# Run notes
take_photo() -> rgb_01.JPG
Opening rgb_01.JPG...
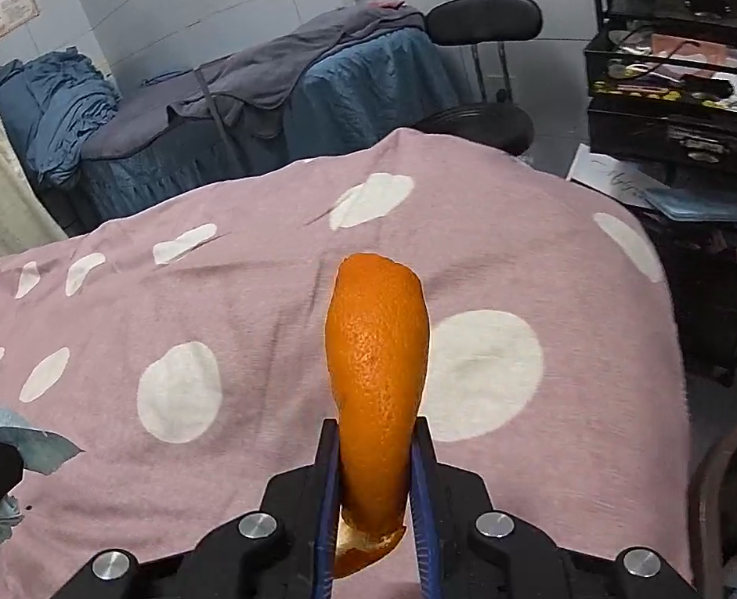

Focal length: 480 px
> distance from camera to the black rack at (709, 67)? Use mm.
The black rack at (709, 67) sits about 413 mm away.
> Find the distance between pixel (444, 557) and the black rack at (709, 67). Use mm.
~605 mm
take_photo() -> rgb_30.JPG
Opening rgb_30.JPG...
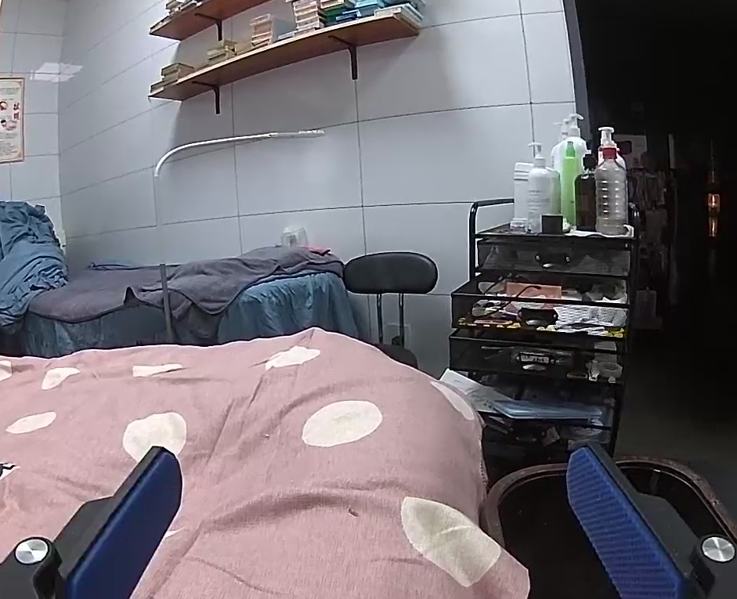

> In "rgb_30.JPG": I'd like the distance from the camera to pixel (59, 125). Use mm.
I'd say 2664 mm.
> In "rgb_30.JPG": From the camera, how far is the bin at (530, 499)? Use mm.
About 398 mm from the camera.
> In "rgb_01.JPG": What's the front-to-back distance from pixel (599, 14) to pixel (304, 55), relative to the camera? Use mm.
Just about 353 mm.
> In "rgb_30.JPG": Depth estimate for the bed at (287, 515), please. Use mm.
Its depth is about 271 mm.
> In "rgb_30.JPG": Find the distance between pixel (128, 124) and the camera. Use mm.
2241 mm, roughly.
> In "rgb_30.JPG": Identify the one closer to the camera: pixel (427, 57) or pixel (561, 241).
Going with pixel (561, 241).
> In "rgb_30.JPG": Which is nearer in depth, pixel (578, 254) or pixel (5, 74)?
Pixel (578, 254) sits closer.
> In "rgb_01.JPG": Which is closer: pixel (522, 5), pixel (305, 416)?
It's pixel (305, 416).
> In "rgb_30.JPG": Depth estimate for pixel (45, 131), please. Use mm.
It's 2594 mm away.
